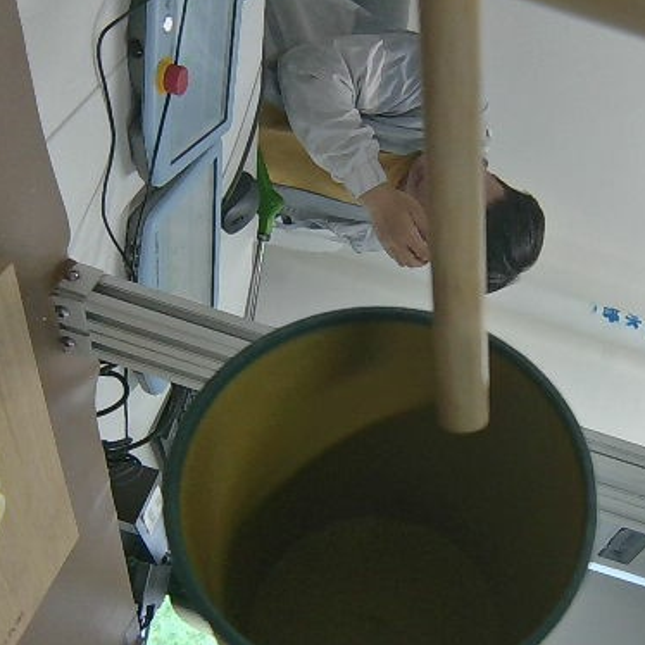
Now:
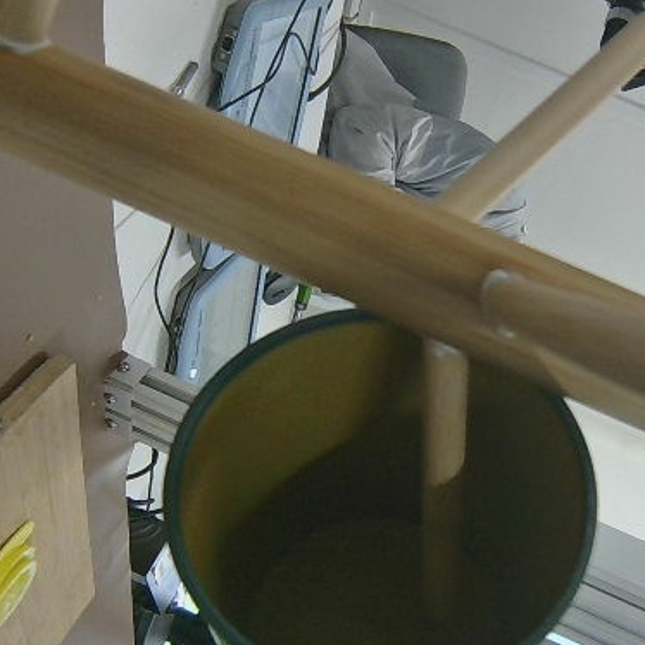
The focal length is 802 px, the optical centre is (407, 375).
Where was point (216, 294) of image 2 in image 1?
[171, 217]
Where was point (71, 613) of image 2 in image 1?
[55, 556]
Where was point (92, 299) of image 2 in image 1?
[23, 193]
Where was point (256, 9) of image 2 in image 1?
out of view
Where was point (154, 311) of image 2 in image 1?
[105, 236]
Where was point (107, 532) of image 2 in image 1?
[83, 469]
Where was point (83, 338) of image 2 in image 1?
[20, 239]
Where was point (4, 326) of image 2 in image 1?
out of view
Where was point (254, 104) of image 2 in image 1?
out of view
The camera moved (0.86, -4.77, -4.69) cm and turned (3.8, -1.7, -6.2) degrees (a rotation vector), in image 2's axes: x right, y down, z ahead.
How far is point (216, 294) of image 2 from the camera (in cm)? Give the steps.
In image 1: (171, 217)
Lens distortion: small
Without the rotation = (171, 217) rotated by (-3.8, 1.7, 6.2) degrees = (214, 250)
Shift in y = 250 - 294 = -44 px
Pixels from centre = 250 - 375 = -125 px
Depth = (focal length * move down - pixels from centre * move ahead) / shift = (802 * (-4.77) - (-125) * (-4.69)) / (-44) = (-3825.54 - 586.25) / (-44) = -4411.79 / (-44) = 100.3 cm
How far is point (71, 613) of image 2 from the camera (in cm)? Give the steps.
In image 1: (55, 556)
Lens distortion: small
Without the rotation = (55, 556) rotated by (-3.8, 1.7, 6.2) degrees = (57, 572)
Shift in y = 572 - 613 = -41 px
Pixels from centre = 572 - 375 = 197 px
Depth = (focal length * move down - pixels from centre * move ahead) / shift = (802 * (-4.77) - 197 * (-4.69)) / (-41) = (-3825.54 - (-923.93)) / (-41) = -2901.61 / (-41) = 70.8 cm
